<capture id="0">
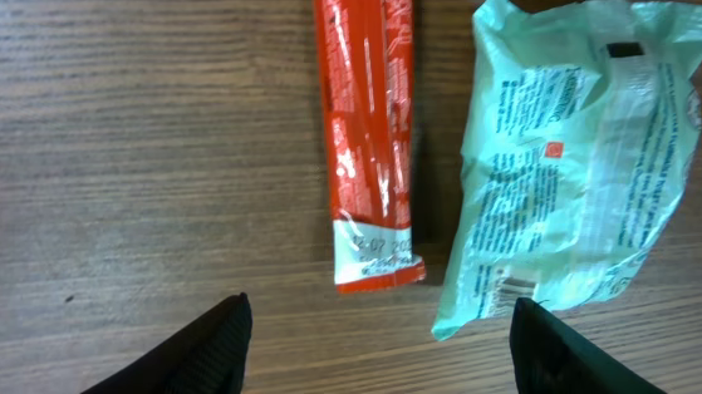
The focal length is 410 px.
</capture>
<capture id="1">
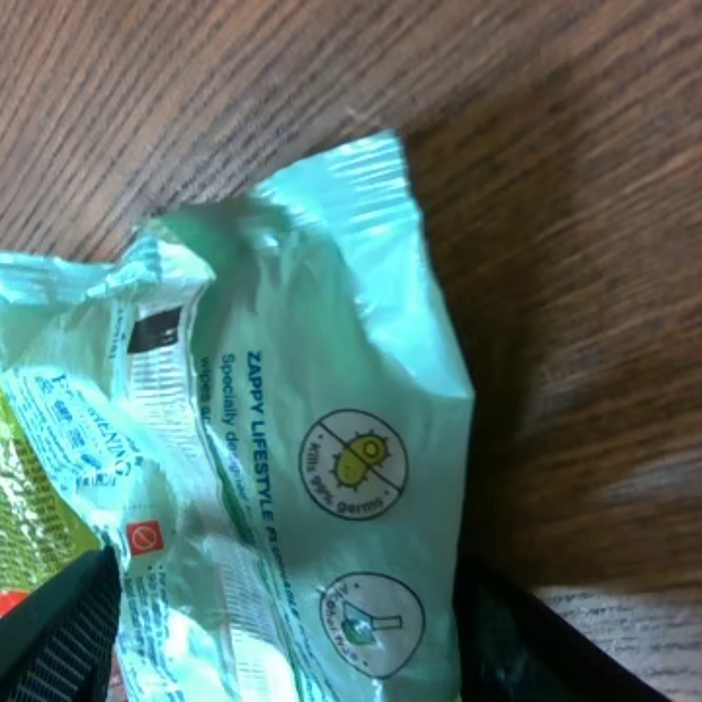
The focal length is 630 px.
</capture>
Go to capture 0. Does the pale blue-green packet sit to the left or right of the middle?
right

